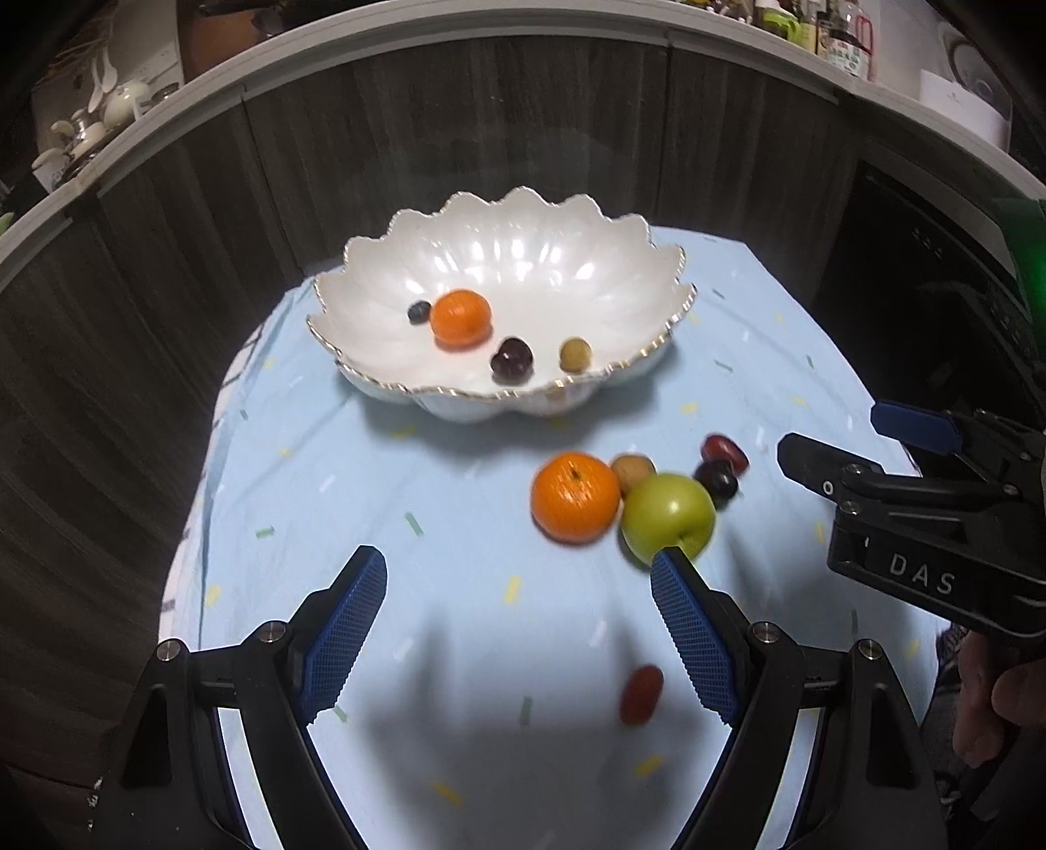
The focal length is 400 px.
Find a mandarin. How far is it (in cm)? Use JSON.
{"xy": [575, 494], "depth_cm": 19.2}
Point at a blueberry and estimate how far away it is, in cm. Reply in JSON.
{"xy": [419, 311], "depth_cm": 31.2}
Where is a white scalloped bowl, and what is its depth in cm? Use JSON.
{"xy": [557, 272], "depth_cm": 35.4}
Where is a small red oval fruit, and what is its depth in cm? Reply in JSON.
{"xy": [641, 695], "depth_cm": 14.8}
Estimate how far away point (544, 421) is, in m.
0.260
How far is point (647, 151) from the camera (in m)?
0.460
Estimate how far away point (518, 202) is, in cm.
34.7
